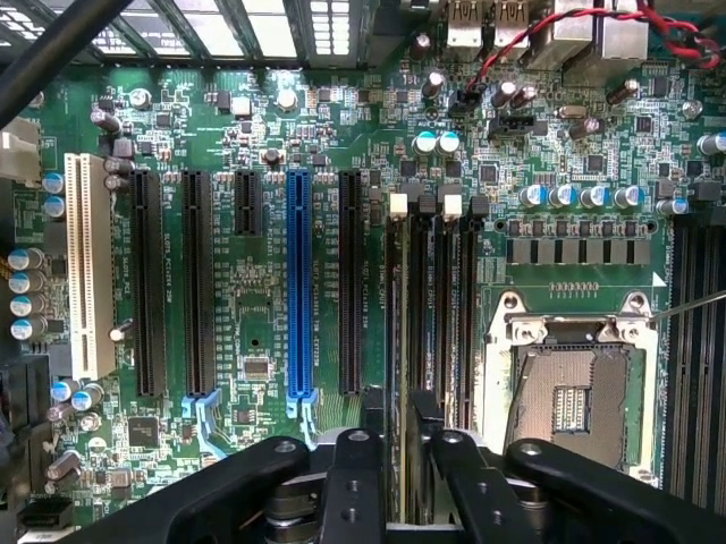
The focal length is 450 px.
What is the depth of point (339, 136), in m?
0.183
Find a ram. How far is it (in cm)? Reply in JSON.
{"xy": [399, 329], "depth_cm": 18.7}
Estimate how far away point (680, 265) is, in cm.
19.1
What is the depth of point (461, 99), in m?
0.171
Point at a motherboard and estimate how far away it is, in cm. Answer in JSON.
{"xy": [260, 135], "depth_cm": 18.2}
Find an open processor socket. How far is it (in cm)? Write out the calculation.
Pixel: (572, 392)
Endpoints: (476, 383), (655, 387)
Size in pixels = √((655 − 476)² + (387 − 383)²) = 179 px
Physical size ≈ 8.1 cm
Depth = focal length × physical size ÷ size in pixels = 450 × 8.1 ÷ 179 = 20.4 cm
